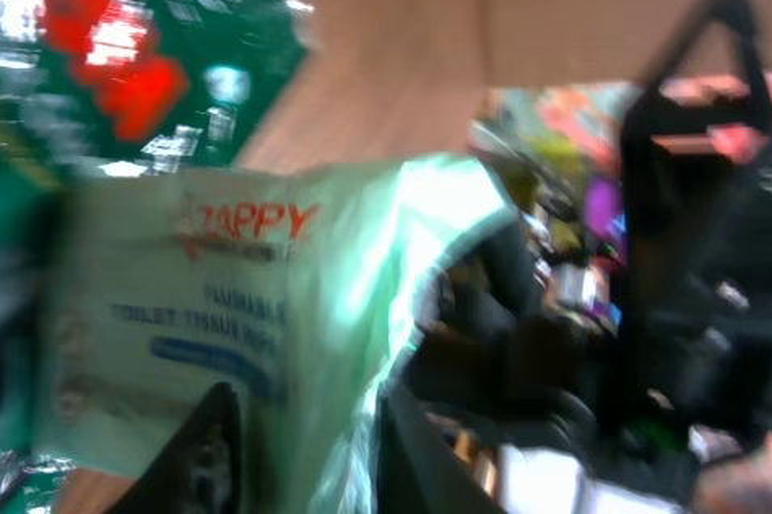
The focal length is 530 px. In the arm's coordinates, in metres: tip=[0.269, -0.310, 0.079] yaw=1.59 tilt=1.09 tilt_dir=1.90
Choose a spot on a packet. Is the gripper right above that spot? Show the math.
Packet: at (242, 277)
Spot straight below the gripper: (156, 363)
Offset right in the image ≈ 0.000 m
Offset up in the image ≈ 0.022 m
Image right, in the arm's axes = (cos(yaw), sin(yaw)) = (cos(1.59), sin(1.59)) = (-0.019, 1.000)
Image up, in the arm's axes = (-sin(yaw), cos(yaw)) = (-1.000, -0.019)
Move = offset right * image right + offset up * image up = 0.000 * (-0.019, 1.000) + 0.022 * (-1.000, -0.019) = (-0.022, 0.000) m
Target = tip + move = (0.269, -0.310) + (-0.022, 0.000) = (0.247, -0.310) m
Distance to move = sqrt((-0.022)^2 + 0.000^2) = 0.022 m
Lined up (within 0.02 m)? 0.022 >= 0.02, so no
